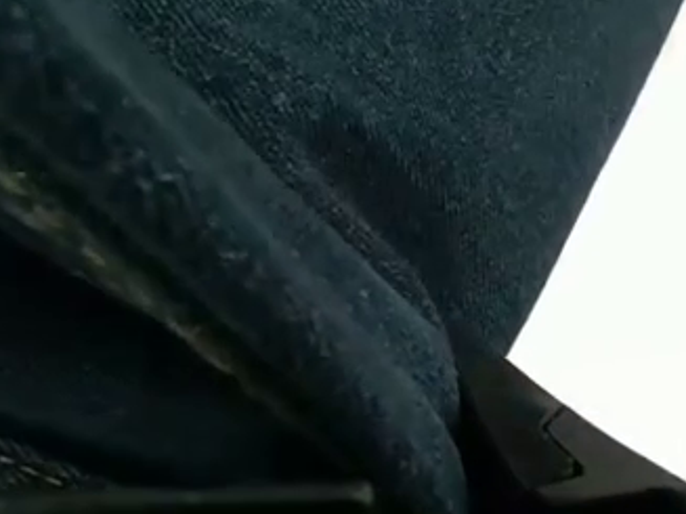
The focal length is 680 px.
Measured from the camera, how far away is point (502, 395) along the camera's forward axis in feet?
0.252

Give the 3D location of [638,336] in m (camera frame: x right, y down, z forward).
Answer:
(0.072, 0.019, 0.166)

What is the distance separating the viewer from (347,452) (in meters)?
0.065

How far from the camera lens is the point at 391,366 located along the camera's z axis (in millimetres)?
81

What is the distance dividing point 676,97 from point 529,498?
146 mm

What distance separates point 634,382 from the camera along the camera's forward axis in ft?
0.543

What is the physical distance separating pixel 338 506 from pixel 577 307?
0.133 m

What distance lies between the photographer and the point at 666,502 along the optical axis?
0.039 meters

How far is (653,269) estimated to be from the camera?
16.8cm

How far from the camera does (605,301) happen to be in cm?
16.1

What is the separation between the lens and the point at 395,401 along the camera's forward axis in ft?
0.244

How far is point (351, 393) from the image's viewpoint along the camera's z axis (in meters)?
0.074

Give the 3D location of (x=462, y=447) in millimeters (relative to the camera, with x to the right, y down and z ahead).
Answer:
(13, 21, 76)

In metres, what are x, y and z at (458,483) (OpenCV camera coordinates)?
(0.012, 0.024, 0.073)
